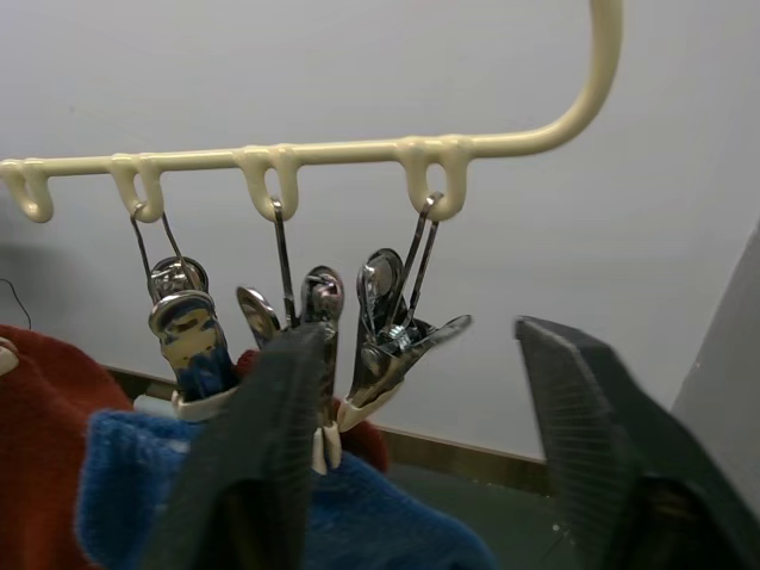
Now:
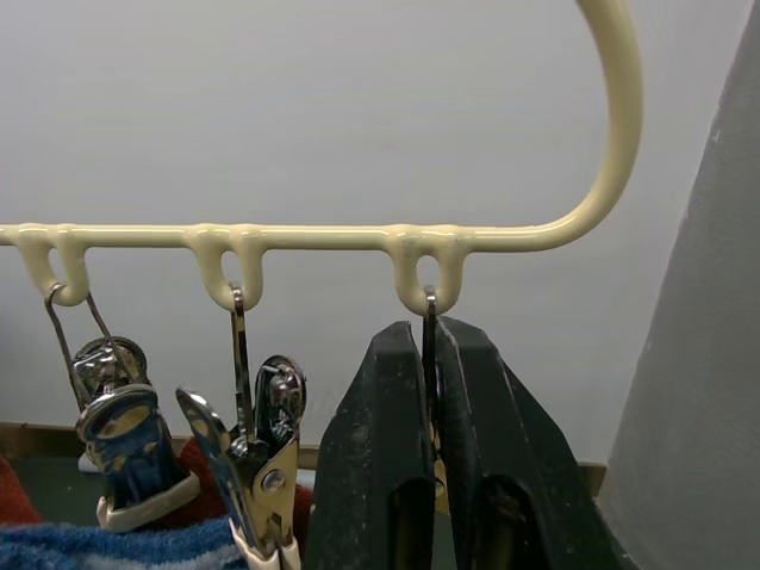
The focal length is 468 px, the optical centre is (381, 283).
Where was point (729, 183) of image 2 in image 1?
out of view
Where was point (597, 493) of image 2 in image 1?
hidden
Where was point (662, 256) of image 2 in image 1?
[725, 271]
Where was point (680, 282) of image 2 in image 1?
[742, 299]
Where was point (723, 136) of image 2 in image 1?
out of view
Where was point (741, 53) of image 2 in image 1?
out of view
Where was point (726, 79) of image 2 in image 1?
out of view
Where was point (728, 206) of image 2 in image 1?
out of view
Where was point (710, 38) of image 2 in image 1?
out of view
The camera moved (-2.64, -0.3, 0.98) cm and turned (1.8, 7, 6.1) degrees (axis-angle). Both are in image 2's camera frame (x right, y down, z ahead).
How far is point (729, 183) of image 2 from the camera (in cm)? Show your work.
In image 1: out of view, so can't triangulate
Depth ≈ 62.8 cm
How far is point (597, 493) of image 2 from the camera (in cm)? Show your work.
In image 1: hidden, so can't triangulate
Depth ≈ 99.2 cm
